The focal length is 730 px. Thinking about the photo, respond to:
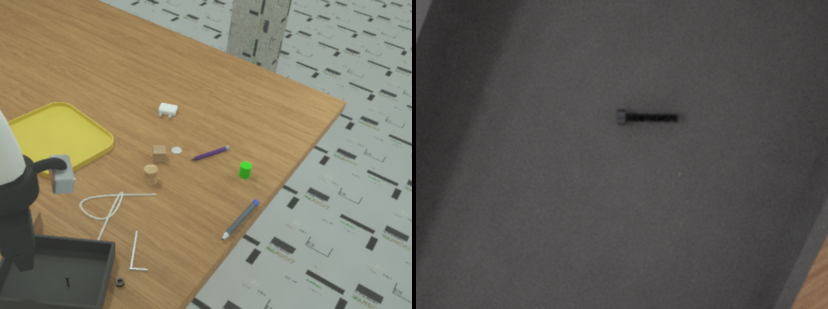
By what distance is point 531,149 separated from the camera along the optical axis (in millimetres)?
218

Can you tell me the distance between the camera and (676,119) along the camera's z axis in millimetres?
212

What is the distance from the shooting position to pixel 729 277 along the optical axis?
0.720 ft

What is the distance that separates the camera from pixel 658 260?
0.721 ft

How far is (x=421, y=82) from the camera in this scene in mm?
205

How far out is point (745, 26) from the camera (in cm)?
21.2

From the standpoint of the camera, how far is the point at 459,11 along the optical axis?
0.698ft
